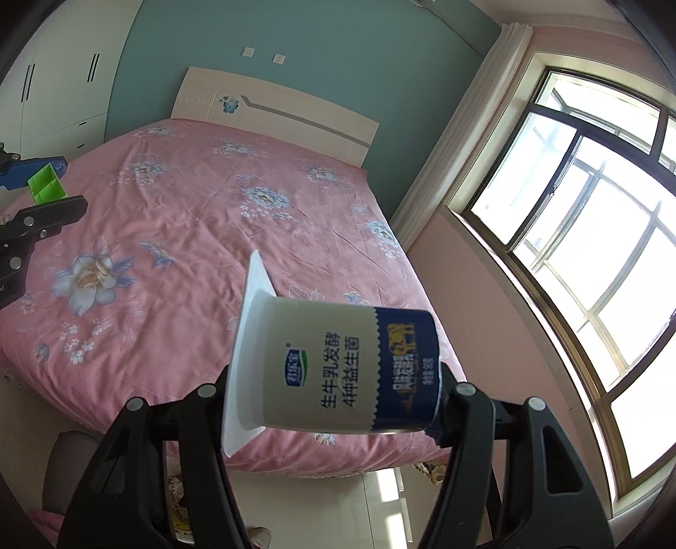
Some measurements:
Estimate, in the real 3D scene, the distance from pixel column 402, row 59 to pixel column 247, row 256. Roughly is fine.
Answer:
2.20 m
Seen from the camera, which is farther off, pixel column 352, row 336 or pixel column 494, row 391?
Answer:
pixel column 494, row 391
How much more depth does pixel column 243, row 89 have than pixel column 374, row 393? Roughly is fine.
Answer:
1.56 m
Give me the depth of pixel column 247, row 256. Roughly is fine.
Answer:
0.74 m
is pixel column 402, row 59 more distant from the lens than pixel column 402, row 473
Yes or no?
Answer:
yes
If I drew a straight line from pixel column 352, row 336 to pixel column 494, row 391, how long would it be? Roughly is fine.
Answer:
1.50 m
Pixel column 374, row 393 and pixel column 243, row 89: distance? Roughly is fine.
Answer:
2.34 m
